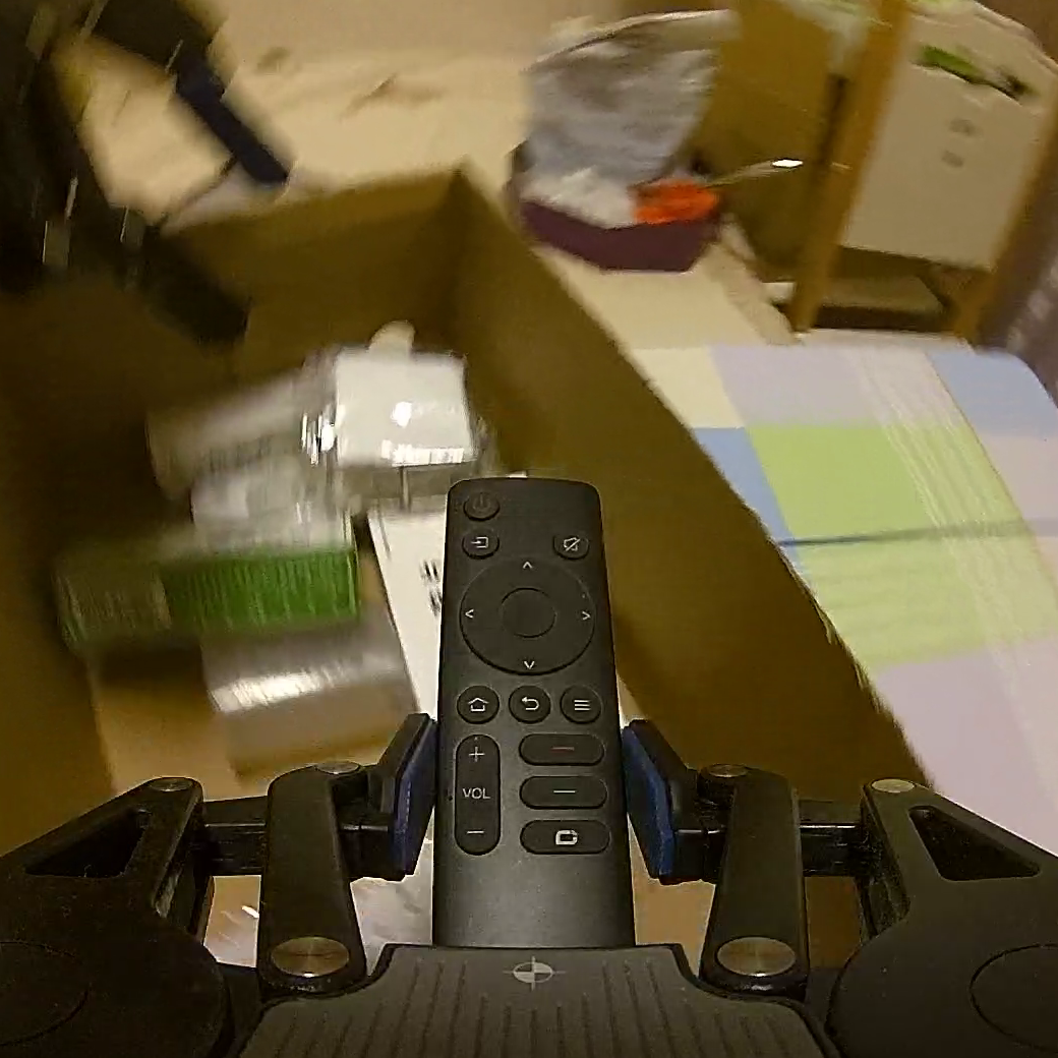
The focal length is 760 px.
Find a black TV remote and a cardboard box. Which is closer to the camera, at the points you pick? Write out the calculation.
Black TV remote: at (531, 790), depth: about 11.8 cm
Cardboard box: at (728, 652), depth: about 22.6 cm
Compare the depths: 11.8 < 22.6
Closer to the camera: black TV remote
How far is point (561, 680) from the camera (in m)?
0.131
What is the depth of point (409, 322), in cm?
33.9
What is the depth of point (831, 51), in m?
0.755
